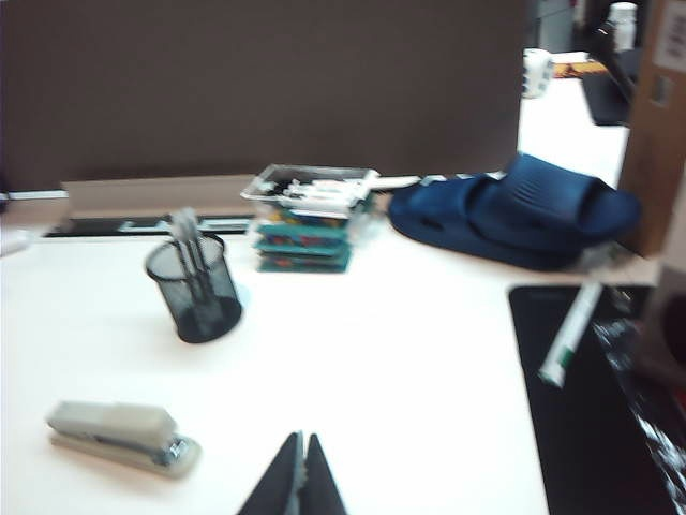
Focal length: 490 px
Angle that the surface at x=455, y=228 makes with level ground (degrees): 80
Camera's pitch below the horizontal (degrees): 35
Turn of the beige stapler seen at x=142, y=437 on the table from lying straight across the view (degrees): 18
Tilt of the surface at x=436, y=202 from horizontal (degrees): 30
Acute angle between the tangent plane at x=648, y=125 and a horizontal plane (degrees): 90
